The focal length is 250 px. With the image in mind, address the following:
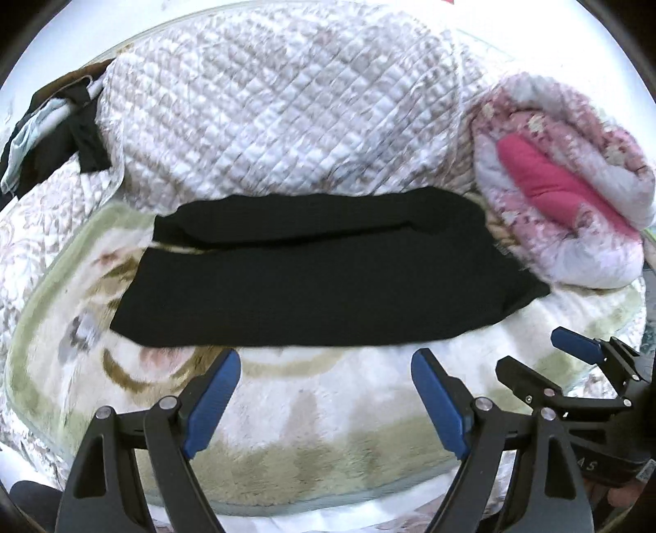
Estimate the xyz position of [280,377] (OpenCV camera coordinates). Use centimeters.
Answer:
(-3.7, 8.3, 20.4)

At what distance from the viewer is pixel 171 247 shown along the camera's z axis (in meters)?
0.33

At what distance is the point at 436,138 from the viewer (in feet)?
1.54

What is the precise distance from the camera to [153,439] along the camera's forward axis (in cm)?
4.9

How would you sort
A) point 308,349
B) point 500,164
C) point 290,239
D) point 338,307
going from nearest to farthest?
point 308,349, point 338,307, point 290,239, point 500,164

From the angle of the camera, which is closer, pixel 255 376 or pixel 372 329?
pixel 255 376

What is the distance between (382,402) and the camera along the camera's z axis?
0.612 feet

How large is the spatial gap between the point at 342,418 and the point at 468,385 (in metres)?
0.12

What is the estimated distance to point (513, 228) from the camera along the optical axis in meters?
0.41

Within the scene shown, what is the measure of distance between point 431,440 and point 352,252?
0.24 metres

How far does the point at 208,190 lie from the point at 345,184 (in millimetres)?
290

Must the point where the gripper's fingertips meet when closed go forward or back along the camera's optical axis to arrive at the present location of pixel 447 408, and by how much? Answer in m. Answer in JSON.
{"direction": "back", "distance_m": 0.059}

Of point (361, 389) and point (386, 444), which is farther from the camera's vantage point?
point (361, 389)

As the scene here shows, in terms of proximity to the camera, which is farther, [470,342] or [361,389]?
[470,342]

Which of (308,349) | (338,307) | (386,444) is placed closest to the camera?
(386,444)

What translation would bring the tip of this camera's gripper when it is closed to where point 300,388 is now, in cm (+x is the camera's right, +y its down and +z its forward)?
(-2.0, 5.5, 6.6)

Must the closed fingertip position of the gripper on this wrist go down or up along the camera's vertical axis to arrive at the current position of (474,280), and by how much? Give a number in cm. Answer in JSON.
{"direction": "up", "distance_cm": 3.6}

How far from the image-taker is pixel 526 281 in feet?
0.84

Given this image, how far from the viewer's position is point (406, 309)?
25.5 centimetres

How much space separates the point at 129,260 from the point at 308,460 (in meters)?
0.34

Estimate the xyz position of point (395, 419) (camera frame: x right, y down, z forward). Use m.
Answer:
(0.057, 0.111, 0.175)

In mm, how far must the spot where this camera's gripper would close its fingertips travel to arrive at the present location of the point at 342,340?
104

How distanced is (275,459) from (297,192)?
0.47m

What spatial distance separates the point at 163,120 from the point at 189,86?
0.09 m

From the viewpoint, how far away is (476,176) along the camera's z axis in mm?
513

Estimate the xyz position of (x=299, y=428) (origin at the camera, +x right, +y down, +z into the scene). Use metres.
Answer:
(-0.019, 0.113, 0.170)

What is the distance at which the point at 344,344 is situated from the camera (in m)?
0.23
